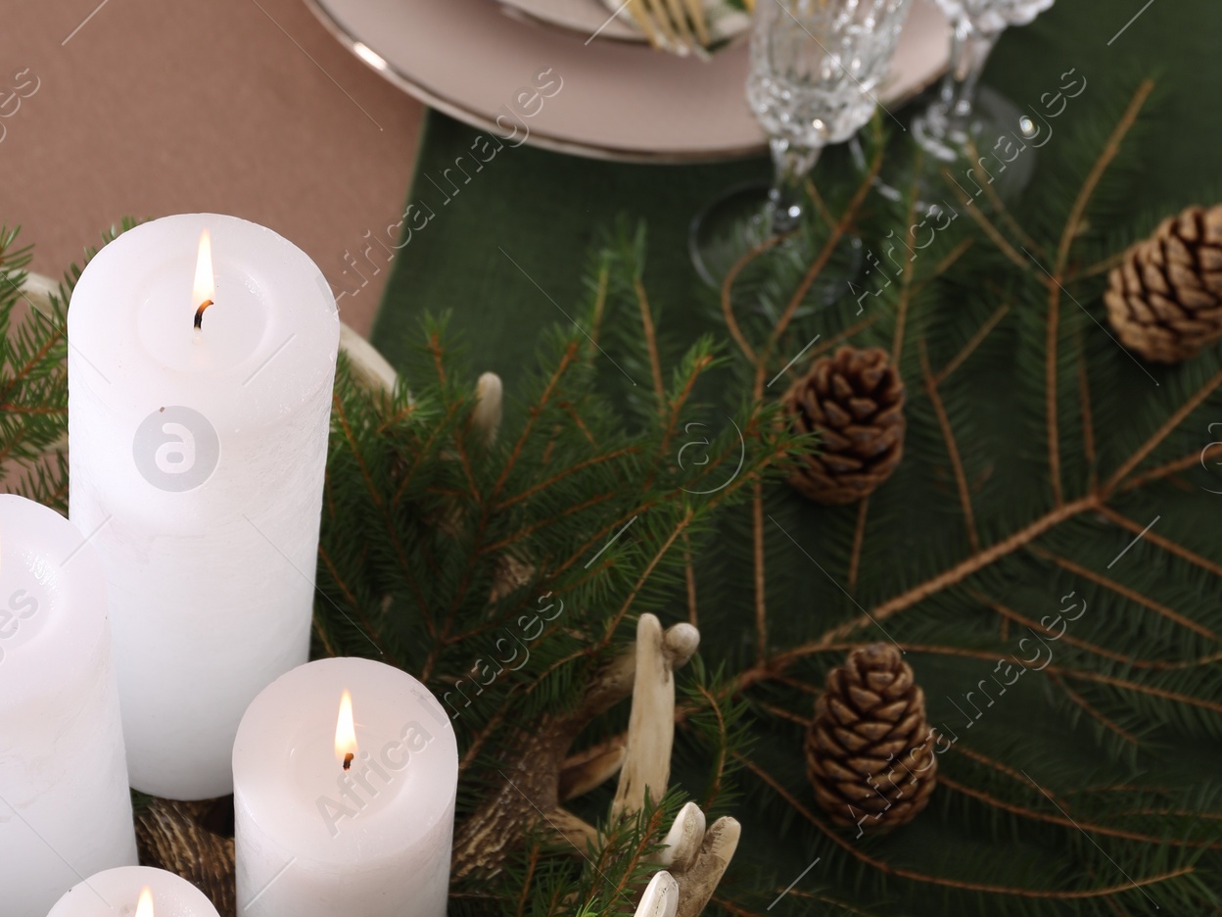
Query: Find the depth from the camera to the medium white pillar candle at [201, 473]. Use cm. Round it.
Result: I'd estimate 80 cm.
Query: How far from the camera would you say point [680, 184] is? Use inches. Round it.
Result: The depth is 43 in.
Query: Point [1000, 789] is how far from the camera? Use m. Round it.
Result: I'd say 0.94 m.
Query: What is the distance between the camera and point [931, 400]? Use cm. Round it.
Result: The camera is 103 cm from point [931, 400].
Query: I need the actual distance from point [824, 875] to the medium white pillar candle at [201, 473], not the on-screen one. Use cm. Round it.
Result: It comes to 26 cm.
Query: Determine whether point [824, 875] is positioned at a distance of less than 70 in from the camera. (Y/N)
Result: Y
